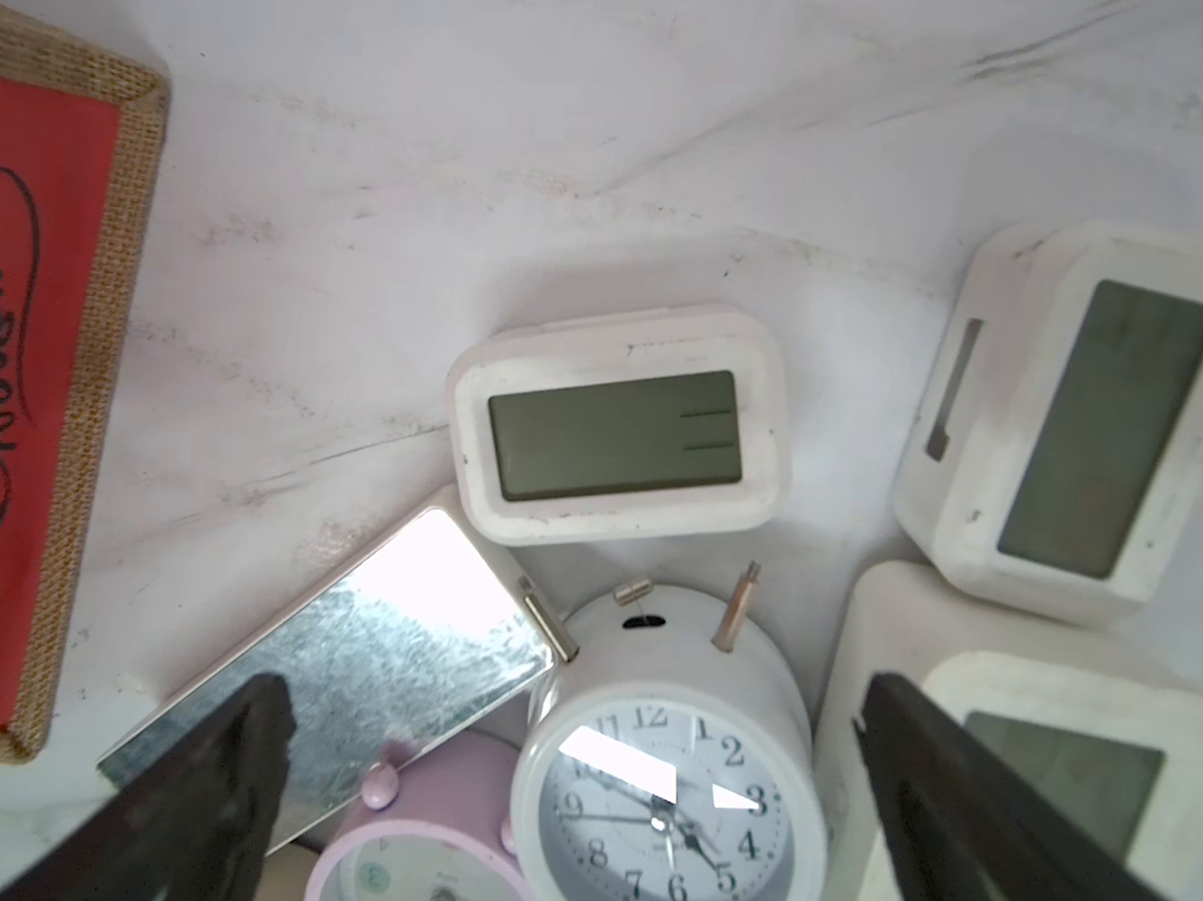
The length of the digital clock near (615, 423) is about 9cm.
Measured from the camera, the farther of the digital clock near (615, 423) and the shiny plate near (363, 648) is the shiny plate.
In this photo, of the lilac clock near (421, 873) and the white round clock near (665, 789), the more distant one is the lilac clock.
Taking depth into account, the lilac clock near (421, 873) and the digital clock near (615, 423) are 16cm apart.
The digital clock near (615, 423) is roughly 6cm across.
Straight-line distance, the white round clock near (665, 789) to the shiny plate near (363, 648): 10cm.
